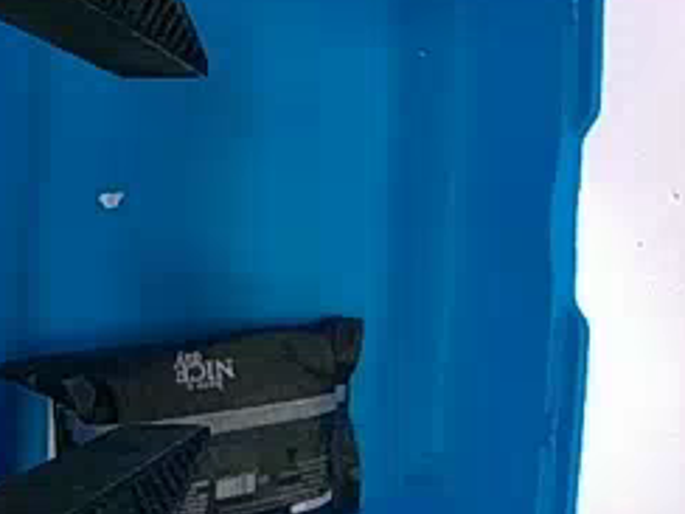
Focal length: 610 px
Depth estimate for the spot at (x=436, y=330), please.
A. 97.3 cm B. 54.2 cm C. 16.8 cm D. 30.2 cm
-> D
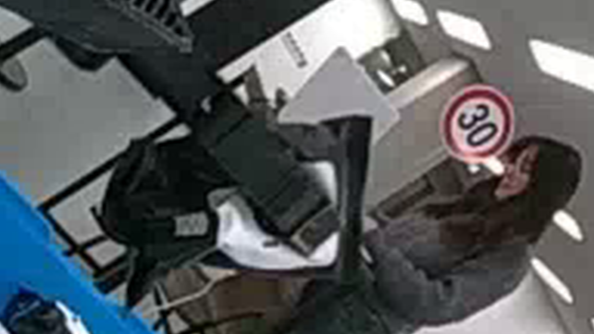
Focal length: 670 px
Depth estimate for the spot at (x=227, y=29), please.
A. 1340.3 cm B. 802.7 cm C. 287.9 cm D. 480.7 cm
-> B
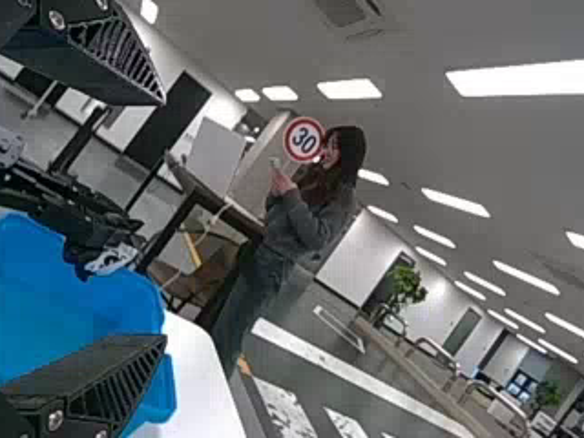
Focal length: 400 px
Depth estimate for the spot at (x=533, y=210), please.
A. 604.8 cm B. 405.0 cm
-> B
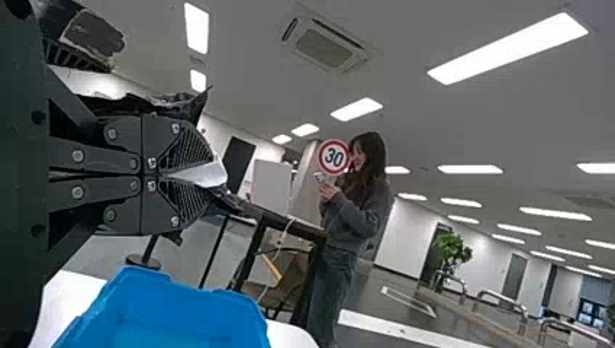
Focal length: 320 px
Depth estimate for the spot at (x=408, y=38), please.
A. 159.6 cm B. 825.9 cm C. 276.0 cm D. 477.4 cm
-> C
